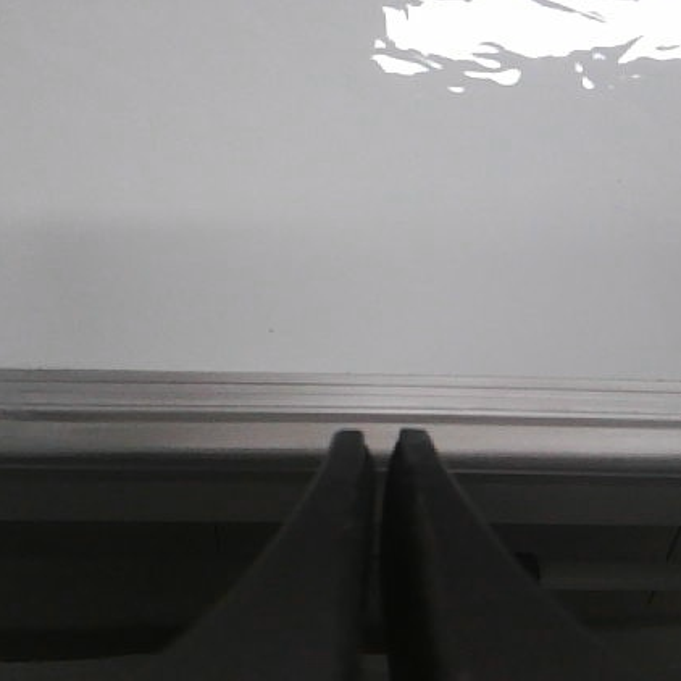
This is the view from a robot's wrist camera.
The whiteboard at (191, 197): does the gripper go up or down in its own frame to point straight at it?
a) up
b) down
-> a) up
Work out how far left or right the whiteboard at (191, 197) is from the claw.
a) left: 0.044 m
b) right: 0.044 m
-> a) left: 0.044 m
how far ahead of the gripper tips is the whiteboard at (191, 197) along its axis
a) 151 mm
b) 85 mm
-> b) 85 mm
